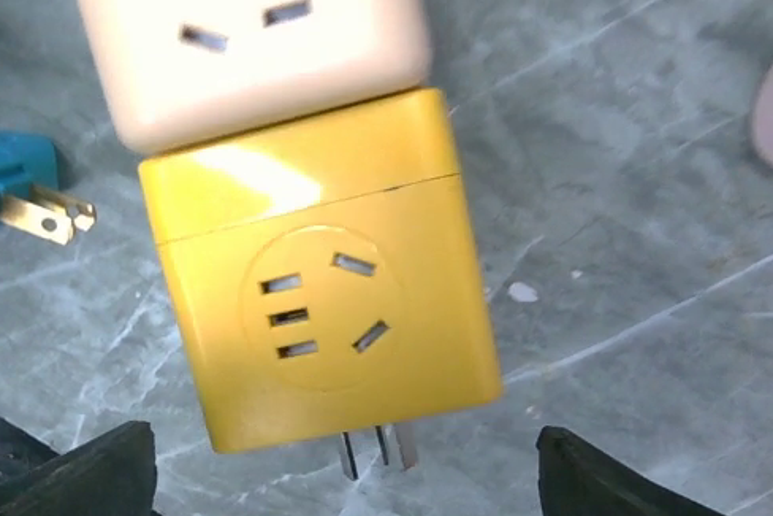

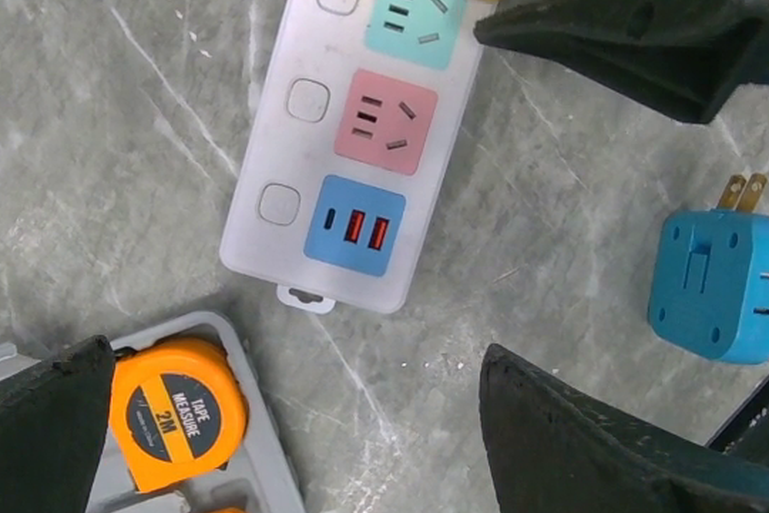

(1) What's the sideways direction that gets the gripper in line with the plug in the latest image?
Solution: Right
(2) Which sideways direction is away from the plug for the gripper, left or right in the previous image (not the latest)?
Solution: Right
